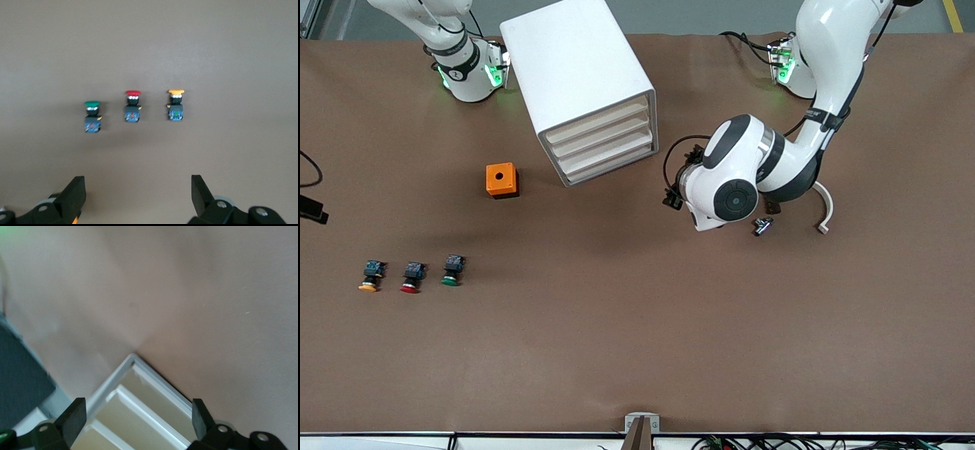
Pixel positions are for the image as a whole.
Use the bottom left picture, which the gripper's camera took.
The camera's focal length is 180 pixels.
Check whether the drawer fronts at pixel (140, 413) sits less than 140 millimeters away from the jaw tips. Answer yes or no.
no
